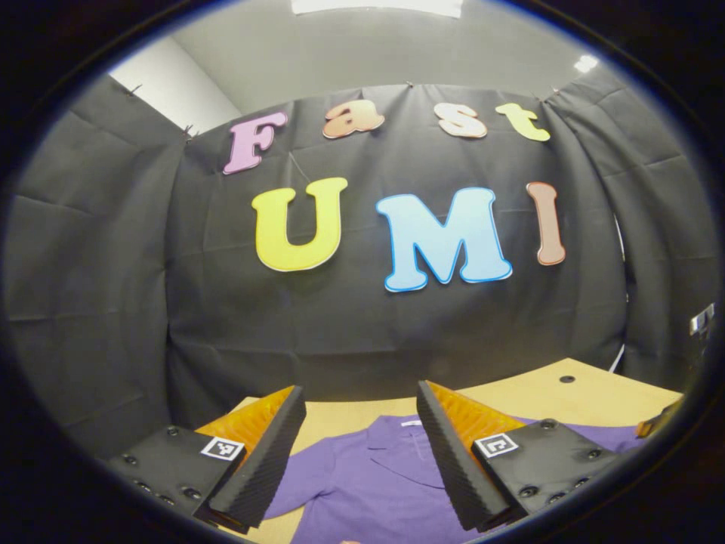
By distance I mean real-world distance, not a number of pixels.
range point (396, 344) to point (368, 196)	524 millimeters
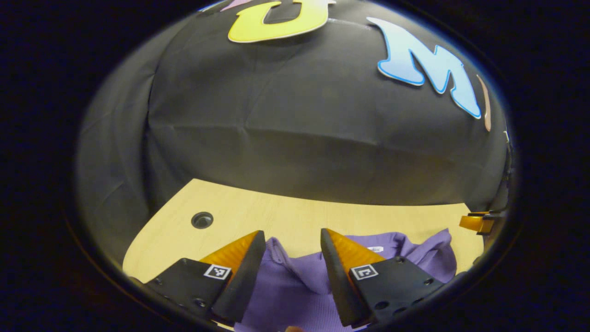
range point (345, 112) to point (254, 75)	239 millimeters
